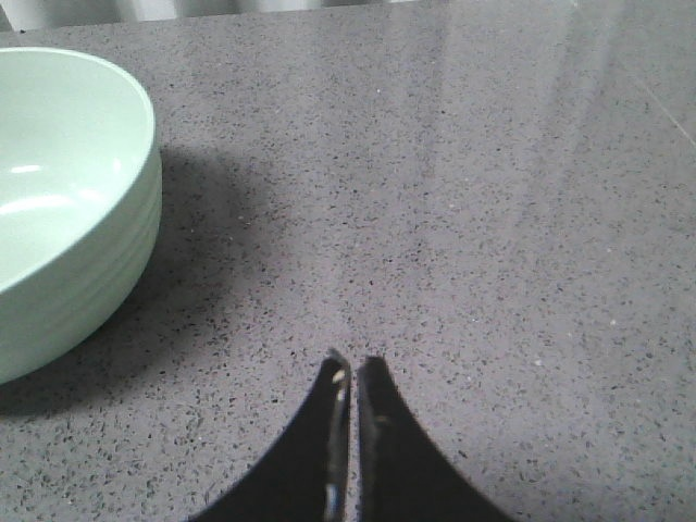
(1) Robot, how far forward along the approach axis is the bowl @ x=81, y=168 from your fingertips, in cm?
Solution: It's 23.3 centimetres.
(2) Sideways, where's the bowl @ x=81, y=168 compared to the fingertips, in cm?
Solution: Close to 16.5 centimetres to the left.
